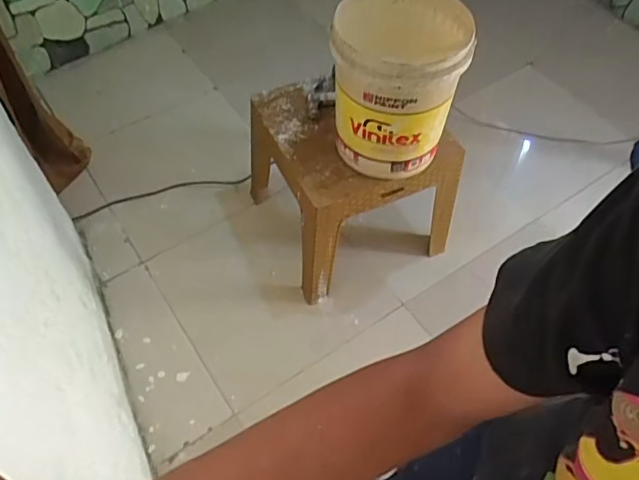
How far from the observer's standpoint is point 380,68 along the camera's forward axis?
1101 mm

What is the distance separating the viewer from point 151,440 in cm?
149.3

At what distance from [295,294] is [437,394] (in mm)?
1350

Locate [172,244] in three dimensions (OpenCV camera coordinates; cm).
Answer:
(-49.3, 1.7, 183.7)

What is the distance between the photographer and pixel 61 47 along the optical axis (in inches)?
82.54

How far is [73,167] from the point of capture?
189.2 cm

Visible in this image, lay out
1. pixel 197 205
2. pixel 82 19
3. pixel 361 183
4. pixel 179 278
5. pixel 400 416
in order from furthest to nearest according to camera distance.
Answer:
pixel 82 19
pixel 197 205
pixel 179 278
pixel 361 183
pixel 400 416

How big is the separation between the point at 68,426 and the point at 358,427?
28.45 inches

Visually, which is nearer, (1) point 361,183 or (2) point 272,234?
(1) point 361,183

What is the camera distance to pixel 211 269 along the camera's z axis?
1686 millimetres

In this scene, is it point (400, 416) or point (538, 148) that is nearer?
point (400, 416)

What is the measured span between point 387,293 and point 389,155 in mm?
536

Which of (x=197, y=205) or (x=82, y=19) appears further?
(x=82, y=19)

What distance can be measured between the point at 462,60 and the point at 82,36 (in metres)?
1.620

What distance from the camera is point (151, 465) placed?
1.436 metres

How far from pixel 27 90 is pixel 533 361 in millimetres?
1704

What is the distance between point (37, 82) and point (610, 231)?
7.442ft

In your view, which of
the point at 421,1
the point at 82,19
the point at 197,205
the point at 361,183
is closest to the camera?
the point at 421,1

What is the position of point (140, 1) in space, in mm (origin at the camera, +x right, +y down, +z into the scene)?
(-707, -942, 2163)

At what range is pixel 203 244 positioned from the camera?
171.4cm

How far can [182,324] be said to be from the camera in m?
1.644

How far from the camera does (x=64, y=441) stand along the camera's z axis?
876 millimetres

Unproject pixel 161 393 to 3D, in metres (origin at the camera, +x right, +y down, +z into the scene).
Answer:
(-0.450, 0.437, 1.562)
